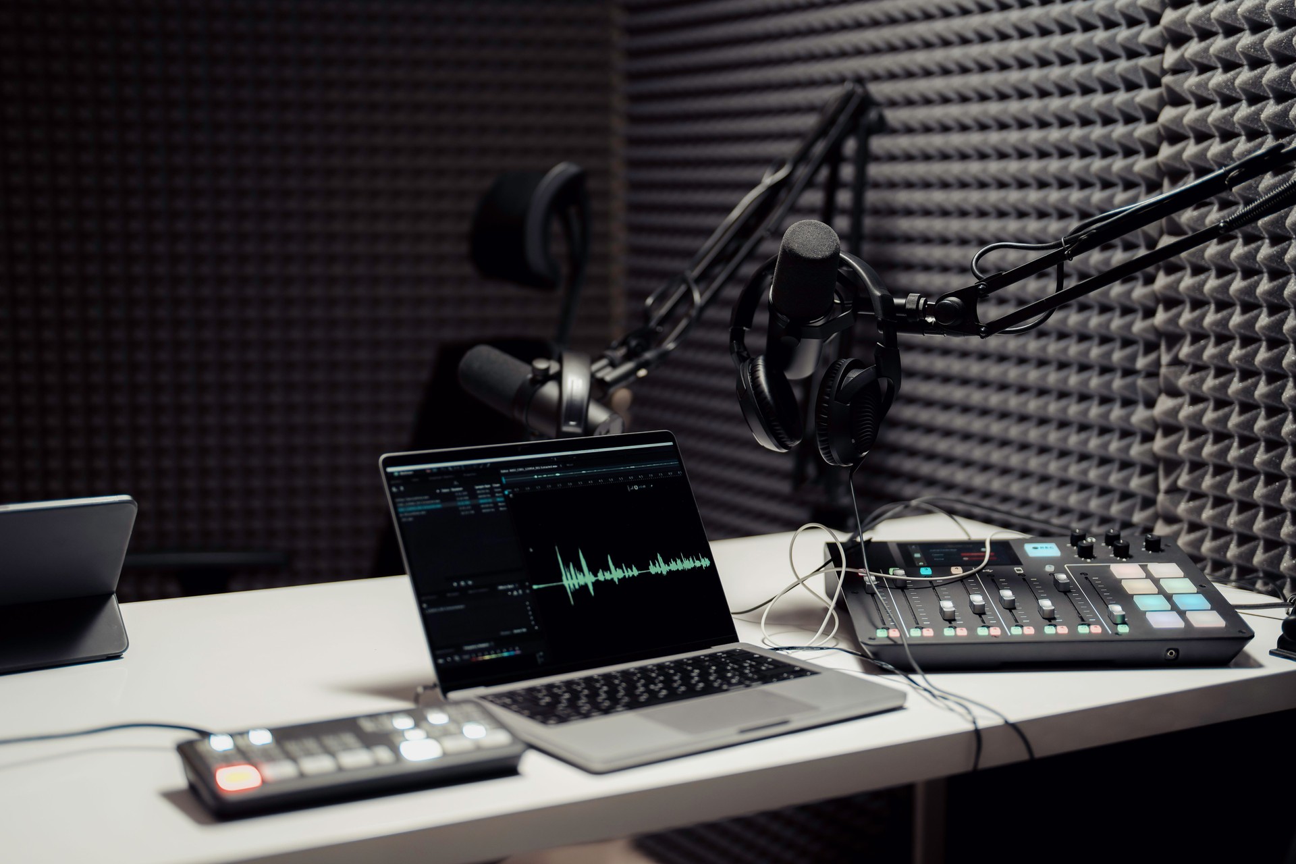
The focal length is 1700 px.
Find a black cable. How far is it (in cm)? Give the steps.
Location: (922, 672)
Opposite edges: (846, 480), (1031, 758)
Size in pixels = √((1031 - 846)² + (758 - 480)²) = 334 px
True size ≈ 26.5 cm
Distance = focal length × true size / size in pixels = 1700 × 26.5 / 334 = 134.9 cm
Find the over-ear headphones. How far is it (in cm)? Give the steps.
Location: (839, 385)
Opposite edges: (823, 460), (842, 253)
Size in pixels = √((842 - 823)² + (460 - 253)²) = 208 px
True size ≈ 18.4 cm
Distance = focal length × true size / size in pixels = 1700 × 18.4 / 208 = 150.4 cm
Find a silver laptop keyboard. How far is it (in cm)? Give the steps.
Location: (646, 687)
Opposite edges: (485, 700), (814, 671)
Size in pixels = √((814 - 485)² + (700 - 671)²) = 330 px
True size ≈ 26.9 cm
Distance = focal length × true size / size in pixels = 1700 × 26.9 / 330 = 138.6 cm
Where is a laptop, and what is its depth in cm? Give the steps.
Location: (595, 603)
Opposite edges: (381, 466), (844, 719)
Size in pixels = √((844 - 381)² + (719 - 466)²) = 528 px
True size ≈ 44.3 cm
Distance = focal length × true size / size in pixels = 1700 × 44.3 / 528 = 142.6 cm
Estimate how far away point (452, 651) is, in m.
1.38
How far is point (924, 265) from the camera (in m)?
2.17
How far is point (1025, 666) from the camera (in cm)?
147.3
